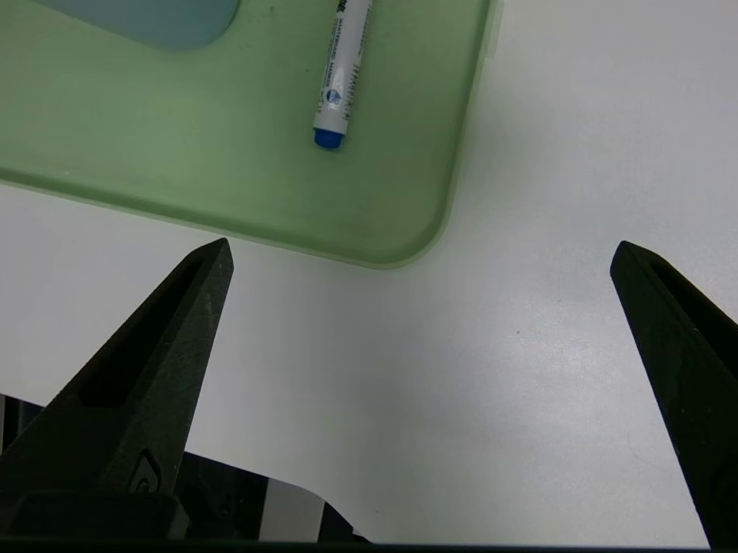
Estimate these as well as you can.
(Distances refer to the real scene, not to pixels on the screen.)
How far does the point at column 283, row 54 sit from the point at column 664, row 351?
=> Approximately 228 mm.
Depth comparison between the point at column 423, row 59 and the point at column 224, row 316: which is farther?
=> The point at column 224, row 316.
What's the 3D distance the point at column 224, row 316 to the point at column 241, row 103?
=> Approximately 118 mm.
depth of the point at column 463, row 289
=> Approximately 257 mm.
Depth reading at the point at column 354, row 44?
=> Approximately 233 mm.
